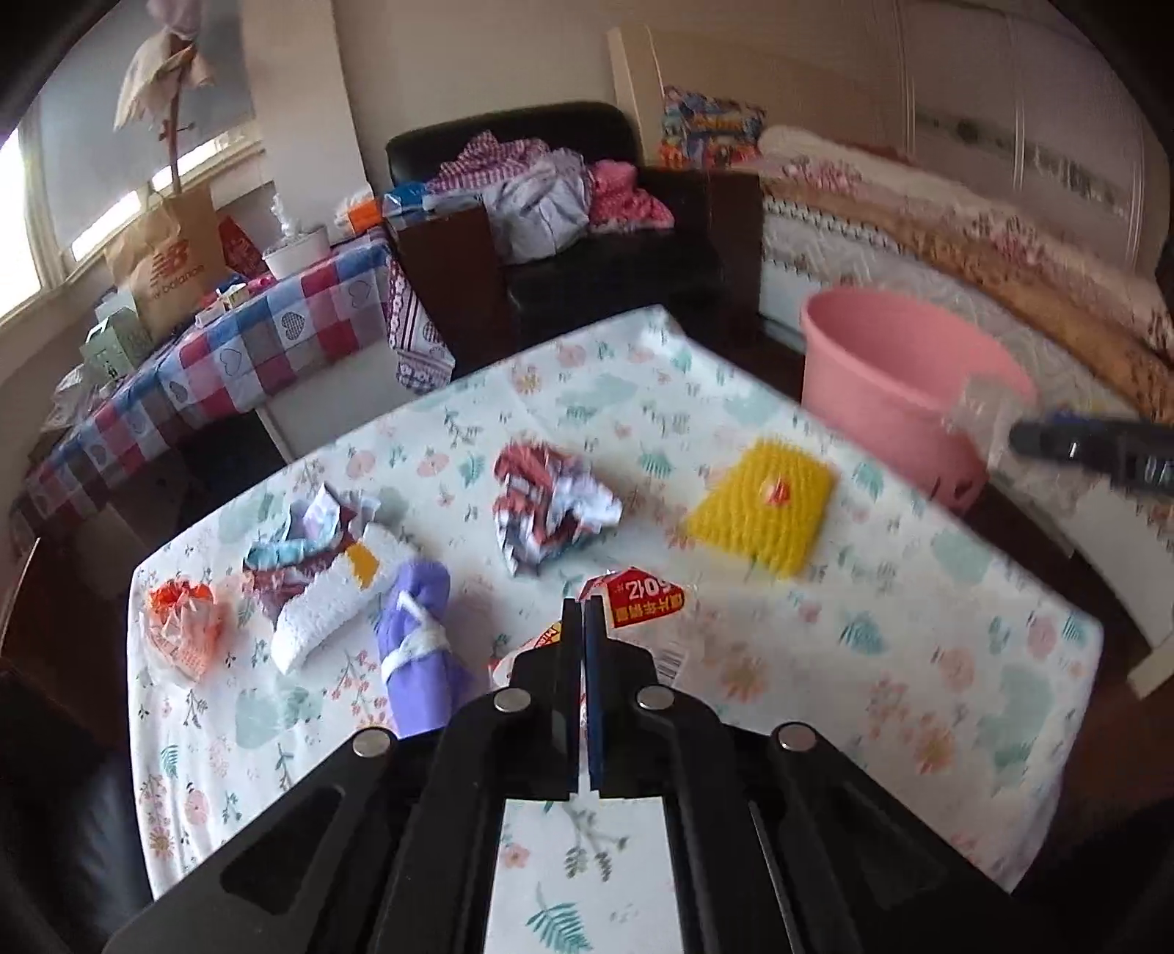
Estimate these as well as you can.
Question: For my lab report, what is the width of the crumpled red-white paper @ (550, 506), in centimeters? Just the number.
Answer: 5.2

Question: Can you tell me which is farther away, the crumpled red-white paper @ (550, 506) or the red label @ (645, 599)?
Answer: crumpled red-white paper

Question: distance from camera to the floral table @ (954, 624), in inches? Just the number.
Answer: 6.2

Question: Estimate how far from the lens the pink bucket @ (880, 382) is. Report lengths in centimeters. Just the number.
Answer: 23.6

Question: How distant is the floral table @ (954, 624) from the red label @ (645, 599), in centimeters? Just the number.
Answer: 16.6

